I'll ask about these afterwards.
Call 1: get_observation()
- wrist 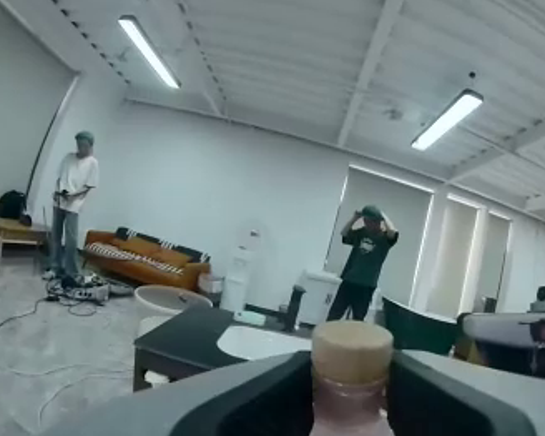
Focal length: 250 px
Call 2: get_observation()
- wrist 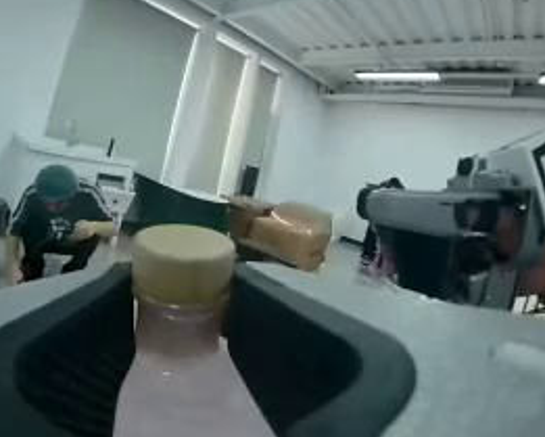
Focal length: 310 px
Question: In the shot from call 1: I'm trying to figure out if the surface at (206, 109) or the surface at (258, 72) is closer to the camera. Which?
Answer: surface at (258, 72)

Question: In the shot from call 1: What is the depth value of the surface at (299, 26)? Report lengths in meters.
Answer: 2.0

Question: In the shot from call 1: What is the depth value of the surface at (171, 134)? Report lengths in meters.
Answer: 4.2

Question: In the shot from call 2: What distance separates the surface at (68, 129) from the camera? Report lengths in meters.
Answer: 2.5

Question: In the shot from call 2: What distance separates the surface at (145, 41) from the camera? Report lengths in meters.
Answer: 2.8

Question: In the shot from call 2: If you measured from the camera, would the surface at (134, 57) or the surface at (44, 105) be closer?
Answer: surface at (44, 105)

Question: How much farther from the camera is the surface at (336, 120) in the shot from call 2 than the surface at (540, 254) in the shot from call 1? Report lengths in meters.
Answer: 3.0

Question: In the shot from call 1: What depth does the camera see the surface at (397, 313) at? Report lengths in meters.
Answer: 3.0

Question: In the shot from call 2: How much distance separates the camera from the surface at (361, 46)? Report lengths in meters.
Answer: 4.1

